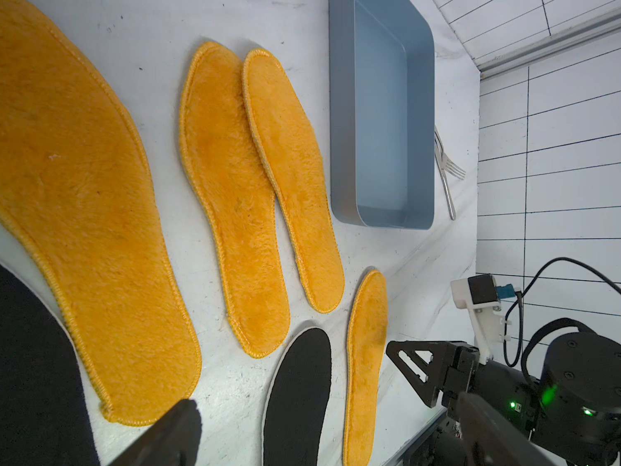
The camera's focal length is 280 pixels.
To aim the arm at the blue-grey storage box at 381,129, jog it nine centimetres right and five centimetres up.
